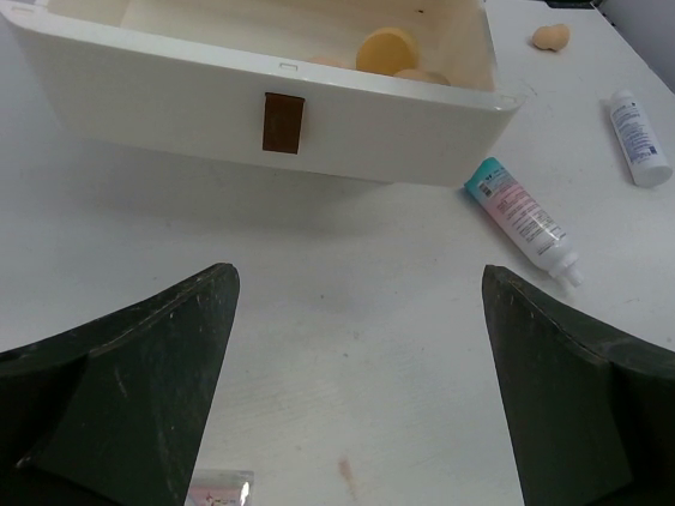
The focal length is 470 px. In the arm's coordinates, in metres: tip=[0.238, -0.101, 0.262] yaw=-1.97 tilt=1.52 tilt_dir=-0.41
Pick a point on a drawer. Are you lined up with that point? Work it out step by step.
Drawer: pixel (161, 37)
Spot straight below the gripper: (280, 440)
Offset right in the picture ≈ -0.096 m
Offset up in the picture ≈ 0.131 m
Picture right, in the arm's axes = (cos(yaw), sin(yaw)) = (cos(-1.97), sin(-1.97)) = (-0.389, -0.921)
Picture up, in the arm's axes = (-sin(yaw), cos(yaw)) = (0.921, -0.389)
Move = offset right · picture right + offset up · picture up = -0.096 · (-0.389, -0.921) + 0.131 · (0.921, -0.389) = (0.158, 0.037) m
Target = tip + move = (0.238, -0.101) + (0.158, 0.037) = (0.396, -0.064) m
Length of the move = √(0.158² + 0.037²) = 0.162 m
Lined up (within 0.02 m)? 0.162 ≥ 0.02, so no
